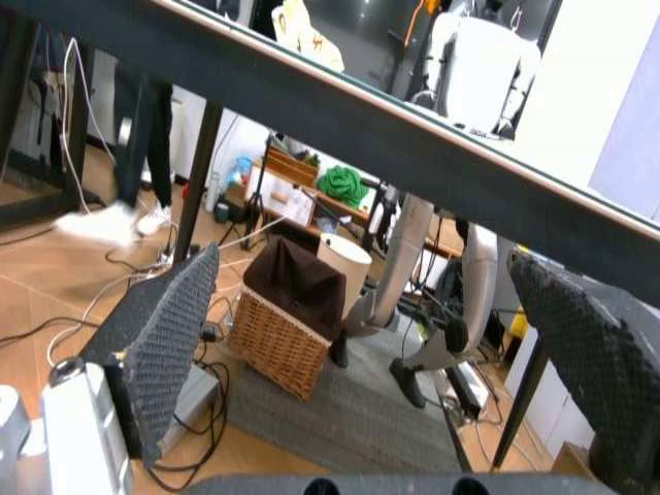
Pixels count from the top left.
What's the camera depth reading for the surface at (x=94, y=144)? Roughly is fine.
It's roughly 2.6 m from the lens.
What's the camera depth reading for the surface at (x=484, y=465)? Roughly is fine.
It's roughly 1.3 m from the lens.
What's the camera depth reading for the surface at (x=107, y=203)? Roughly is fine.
It's roughly 1.9 m from the lens.
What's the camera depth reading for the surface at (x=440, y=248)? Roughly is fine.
It's roughly 2.4 m from the lens.
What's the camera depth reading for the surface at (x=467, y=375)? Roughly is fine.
It's roughly 1.7 m from the lens.
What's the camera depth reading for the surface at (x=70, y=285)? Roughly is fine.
It's roughly 1.2 m from the lens.
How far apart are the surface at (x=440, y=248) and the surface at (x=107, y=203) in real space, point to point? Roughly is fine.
Estimated: 2.1 m.
